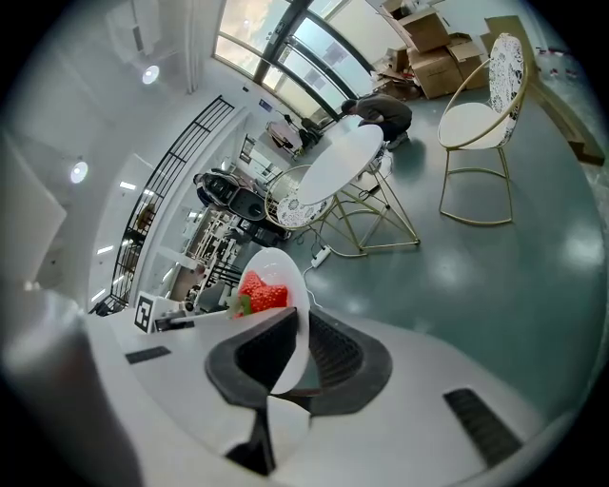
Depth reading at the point at (224, 288)?
about 1.74 meters
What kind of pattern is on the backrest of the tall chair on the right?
It has a dark pattern on a white background.
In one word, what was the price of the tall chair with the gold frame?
Unknown
What depth does the camera see the table at (342, 165) at?
about 0.54 meters
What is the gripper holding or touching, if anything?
The black gripper fingers are holding a white, plate-like object with red items on it.
